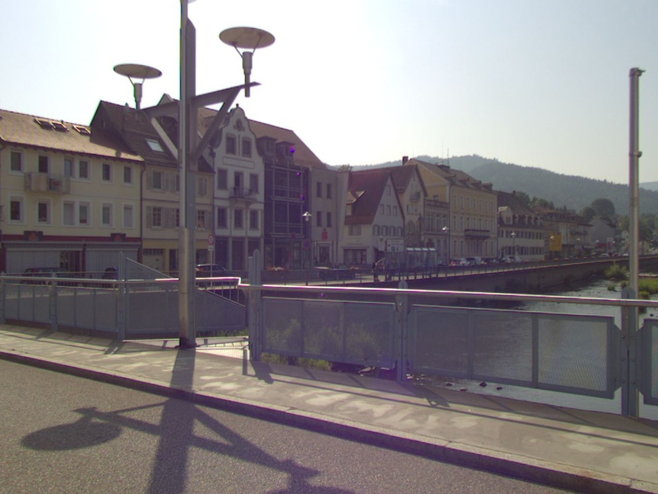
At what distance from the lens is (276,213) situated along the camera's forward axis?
6127 centimetres

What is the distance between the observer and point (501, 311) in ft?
19.3

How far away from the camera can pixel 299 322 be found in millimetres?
7441

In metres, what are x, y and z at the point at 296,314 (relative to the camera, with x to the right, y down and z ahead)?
(-0.43, 0.83, 7.46)

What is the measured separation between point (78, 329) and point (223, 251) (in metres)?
43.5

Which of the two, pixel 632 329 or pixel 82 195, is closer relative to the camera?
pixel 632 329

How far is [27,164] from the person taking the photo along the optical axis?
38009mm

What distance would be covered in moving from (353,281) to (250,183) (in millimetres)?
19902

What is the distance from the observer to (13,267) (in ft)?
122

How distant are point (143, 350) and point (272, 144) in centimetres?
3661

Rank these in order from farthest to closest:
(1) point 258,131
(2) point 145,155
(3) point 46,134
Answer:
(1) point 258,131 > (2) point 145,155 > (3) point 46,134

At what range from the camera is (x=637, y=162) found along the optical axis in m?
5.25

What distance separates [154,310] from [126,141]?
132 ft

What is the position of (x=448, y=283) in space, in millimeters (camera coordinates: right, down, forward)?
(10820, 3190, 53671)

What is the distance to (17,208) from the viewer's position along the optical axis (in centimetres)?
4183

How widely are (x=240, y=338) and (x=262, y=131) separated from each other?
5850cm

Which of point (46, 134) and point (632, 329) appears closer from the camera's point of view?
point (632, 329)

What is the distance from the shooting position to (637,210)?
5202 mm

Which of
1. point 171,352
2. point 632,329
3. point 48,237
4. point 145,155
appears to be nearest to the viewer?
point 632,329

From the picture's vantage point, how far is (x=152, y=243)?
46.5 metres

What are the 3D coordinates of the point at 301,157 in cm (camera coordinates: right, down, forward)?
(-331, -1011, 6774)

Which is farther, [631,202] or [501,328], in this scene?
[501,328]

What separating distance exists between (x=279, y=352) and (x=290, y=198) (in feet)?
127
